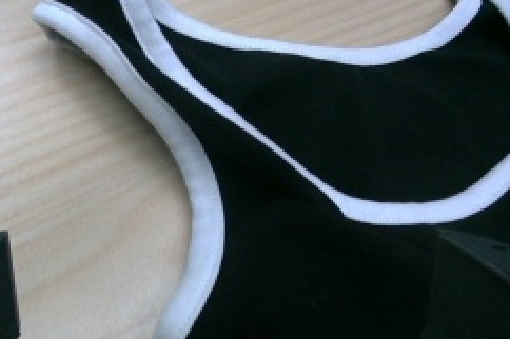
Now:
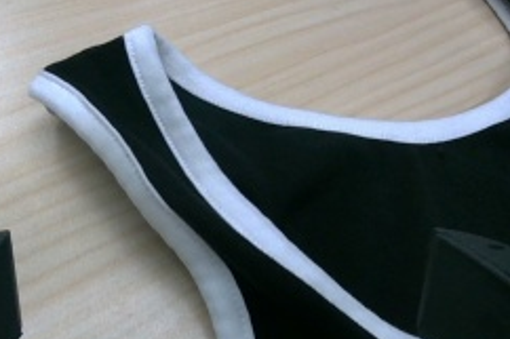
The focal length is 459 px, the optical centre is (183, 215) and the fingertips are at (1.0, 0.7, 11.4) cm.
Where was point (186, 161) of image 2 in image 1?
[165, 69]
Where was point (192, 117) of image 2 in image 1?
[170, 42]
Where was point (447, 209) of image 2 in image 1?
[382, 112]
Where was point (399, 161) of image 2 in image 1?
[343, 76]
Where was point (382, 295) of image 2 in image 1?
[329, 168]
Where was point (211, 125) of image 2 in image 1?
[186, 48]
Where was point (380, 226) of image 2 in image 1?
[327, 122]
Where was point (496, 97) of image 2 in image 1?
[426, 32]
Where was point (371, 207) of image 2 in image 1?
[320, 108]
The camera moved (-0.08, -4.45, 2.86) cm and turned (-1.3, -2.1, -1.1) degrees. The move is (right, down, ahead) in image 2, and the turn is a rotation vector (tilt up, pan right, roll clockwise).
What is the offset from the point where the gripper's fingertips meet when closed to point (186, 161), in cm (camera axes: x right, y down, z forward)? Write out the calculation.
Same point in image 1: (165, 69)
Lens distortion: small
With the camera's turn undone = (165, 69) rotated by (1.3, 2.1, 1.1) degrees = (185, 57)
Shift in y = 57 - 161 = -104 px
Pixels from centre = 57 - 215 = -158 px
Depth = (focal length * move down - pixels from centre * move ahead) / shift = (459 * (-4.45) - (-158) * 2.86) / (-104) = (-2042.55 - (-451.88)) / (-104) = -1590.67 / (-104) = 15.3 cm
Right of the camera = (x - centre x) * depth / focal length = (186 - 183) * 15.3 / 459 = 0.1 cm
Down from the camera = (y - centre y) * depth / focal length = (161 - 215) * 15.3 / 459 = -1.8 cm
From the fingertips = (right, down, depth) - fingertips = (0.1, -1.8, 15.3) - (1.0, 0.7, 11.4) = (-0.9, -2.5, 3.9) cm
Between the fingers? no
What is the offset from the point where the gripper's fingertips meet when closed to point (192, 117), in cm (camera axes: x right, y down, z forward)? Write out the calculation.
Same point in image 1: (170, 42)
Lens distortion: small
With the camera's turn undone = (170, 42) rotated by (1.3, 2.1, 1.1) degrees = (190, 30)
Shift in y = 30 - 117 = -87 px
Pixels from centre = 30 - 215 = -185 px
Depth = (focal length * move down - pixels from centre * move ahead) / shift = (459 * (-4.45) - (-185) * 2.86) / (-87) = (-2042.55 - (-529.1)) / (-87) = -1513.45 / (-87) = 17.4 cm
Right of the camera = (x - centre x) * depth / focal length = (192 - 183) * 17.4 / 459 = 0.3 cm
Down from the camera = (y - centre y) * depth / focal length = (117 - 215) * 17.4 / 459 = -3.7 cm
From the fingertips = (right, down, depth) - fingertips = (0.3, -3.7, 17.4) - (1.0, 0.7, 11.4) = (-0.7, -4.4, 6.0) cm
Between the fingers? no
